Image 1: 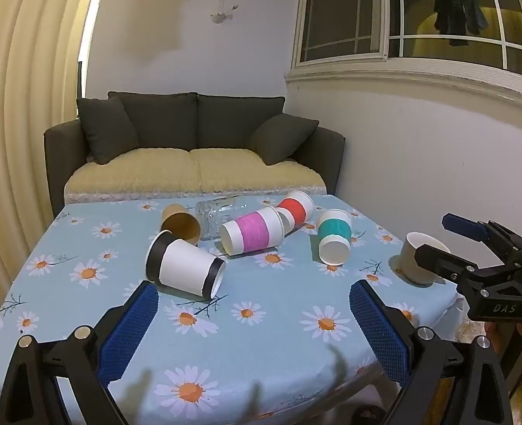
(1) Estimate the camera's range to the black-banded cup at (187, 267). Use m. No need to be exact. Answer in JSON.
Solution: {"value_m": 0.28}
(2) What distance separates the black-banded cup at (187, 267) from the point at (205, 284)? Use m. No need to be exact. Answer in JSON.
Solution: {"value_m": 0.03}
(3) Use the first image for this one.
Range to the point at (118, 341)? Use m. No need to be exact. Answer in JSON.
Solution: {"value_m": 0.07}
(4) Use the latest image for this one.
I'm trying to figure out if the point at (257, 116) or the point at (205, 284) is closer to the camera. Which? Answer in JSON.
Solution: {"value": "point at (205, 284)"}
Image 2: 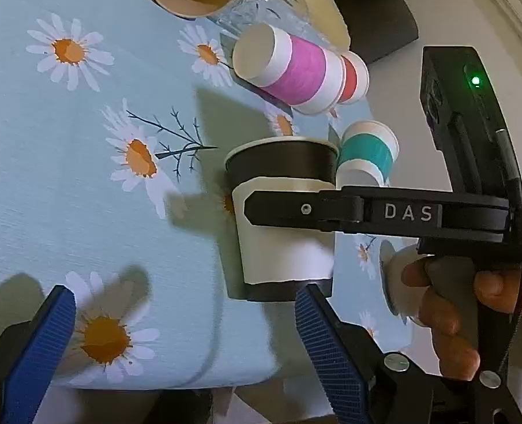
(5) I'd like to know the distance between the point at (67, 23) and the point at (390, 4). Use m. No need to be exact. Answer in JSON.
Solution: {"value_m": 1.06}
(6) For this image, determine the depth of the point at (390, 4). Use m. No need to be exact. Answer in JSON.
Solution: {"value_m": 0.92}
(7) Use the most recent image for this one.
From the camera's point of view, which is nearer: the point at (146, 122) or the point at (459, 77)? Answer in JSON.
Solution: {"value": "point at (459, 77)"}
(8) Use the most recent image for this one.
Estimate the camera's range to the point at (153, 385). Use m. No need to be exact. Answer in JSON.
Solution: {"value_m": 0.17}
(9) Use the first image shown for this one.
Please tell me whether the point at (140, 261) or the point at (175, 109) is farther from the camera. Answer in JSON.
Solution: {"value": "point at (175, 109)"}
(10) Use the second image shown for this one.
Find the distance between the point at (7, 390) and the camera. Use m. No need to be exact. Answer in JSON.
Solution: {"value_m": 0.06}
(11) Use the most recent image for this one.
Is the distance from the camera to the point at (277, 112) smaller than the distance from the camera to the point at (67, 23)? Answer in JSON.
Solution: {"value": false}
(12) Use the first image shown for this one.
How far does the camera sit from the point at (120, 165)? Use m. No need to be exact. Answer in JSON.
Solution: {"value_m": 0.86}
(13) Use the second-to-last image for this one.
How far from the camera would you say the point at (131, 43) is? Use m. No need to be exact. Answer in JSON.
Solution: {"value_m": 1.07}
